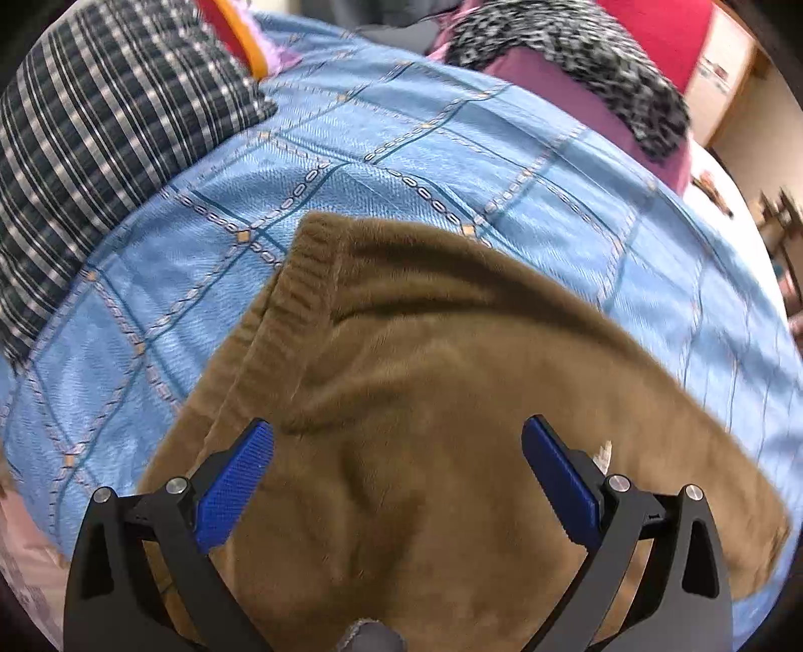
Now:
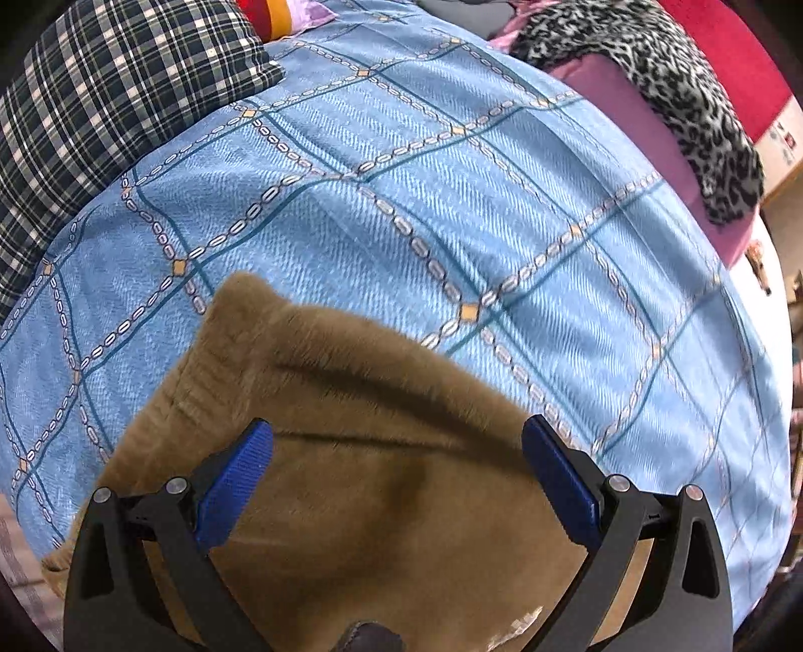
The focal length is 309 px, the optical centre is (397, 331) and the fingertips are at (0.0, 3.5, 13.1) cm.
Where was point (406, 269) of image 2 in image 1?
[418, 209]
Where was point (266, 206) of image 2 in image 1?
[309, 184]
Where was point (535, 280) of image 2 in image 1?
[507, 205]
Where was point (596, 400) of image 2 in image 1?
[580, 278]
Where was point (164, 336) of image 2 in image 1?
[238, 287]
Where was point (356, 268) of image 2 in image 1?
[384, 212]
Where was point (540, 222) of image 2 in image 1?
[500, 172]
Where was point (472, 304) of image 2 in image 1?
[469, 224]
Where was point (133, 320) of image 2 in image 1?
[200, 286]
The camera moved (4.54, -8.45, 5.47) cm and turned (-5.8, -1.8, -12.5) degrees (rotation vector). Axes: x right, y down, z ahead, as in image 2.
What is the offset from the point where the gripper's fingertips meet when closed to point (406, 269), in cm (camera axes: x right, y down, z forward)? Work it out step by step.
In image 1: (418, 209)
Lens distortion: too large to triangulate
Estimated depth ≈ 18.2 cm
Right of the camera = (x - centre x) · depth / focal length = (406 - 397) · 18.2 / 309 = 0.5 cm
Down from the camera = (y - centre y) · depth / focal length = (269 - 331) · 18.2 / 309 = -3.7 cm
Offset = (right, down, depth) - fingertips = (0.5, -3.7, 18.2) - (0.0, 3.5, 13.1) = (0.5, -7.2, 5.1) cm
Is that point where the fingertips would close? no
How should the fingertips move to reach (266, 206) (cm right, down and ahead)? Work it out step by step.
In image 1: (309, 184)
Lens distortion: too large to triangulate
Estimated depth ≈ 17.4 cm
Right of the camera ≈ -8.4 cm
Down from the camera ≈ -8.0 cm
Offset = (right, down, depth) - fingertips = (-8.4, -8.0, 17.4) - (0.0, 3.5, 13.1) = (-8.4, -11.5, 4.3) cm
Is that point where the fingertips would close? no
